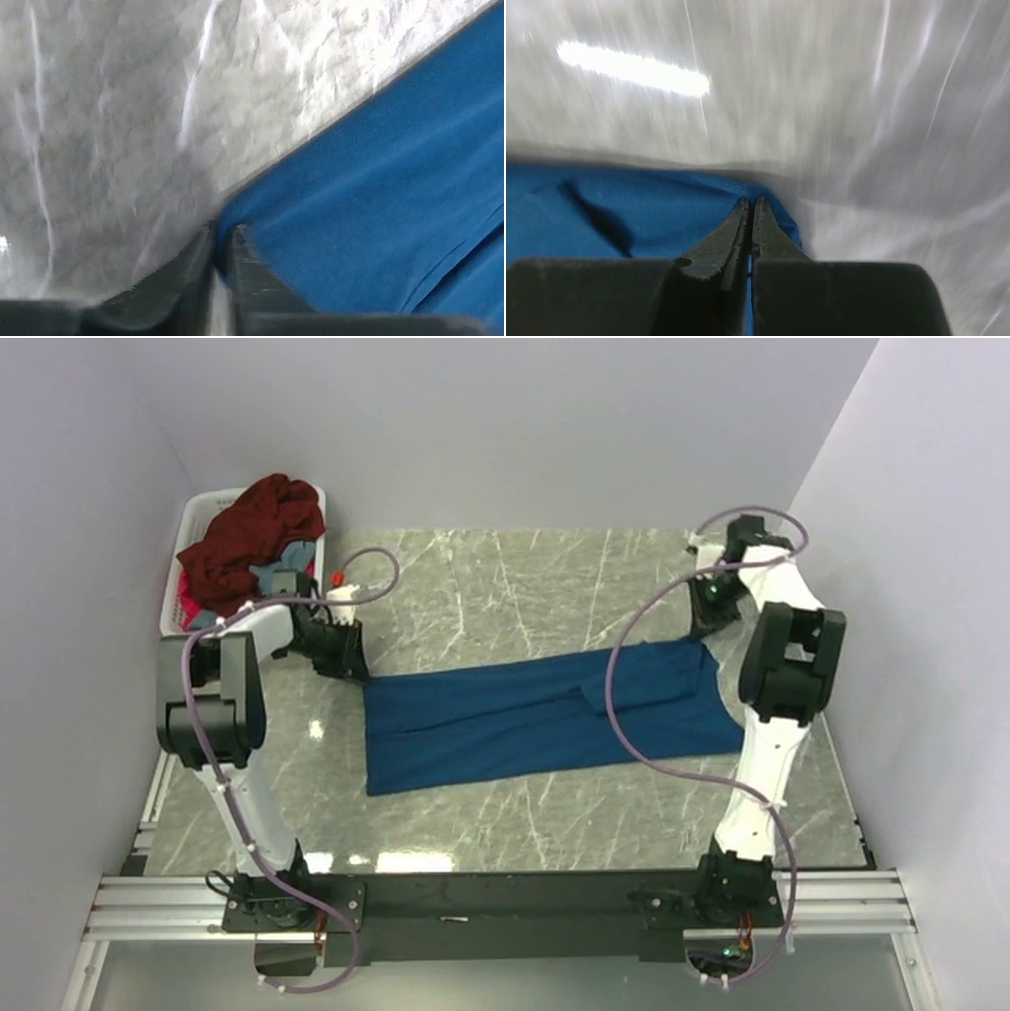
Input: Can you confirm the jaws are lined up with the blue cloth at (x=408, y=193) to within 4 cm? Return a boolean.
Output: false
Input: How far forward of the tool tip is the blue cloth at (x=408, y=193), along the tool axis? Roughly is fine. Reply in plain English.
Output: Looking down the gripper's axis, the fingertips are behind the blue cloth at (x=408, y=193) by 3 cm.
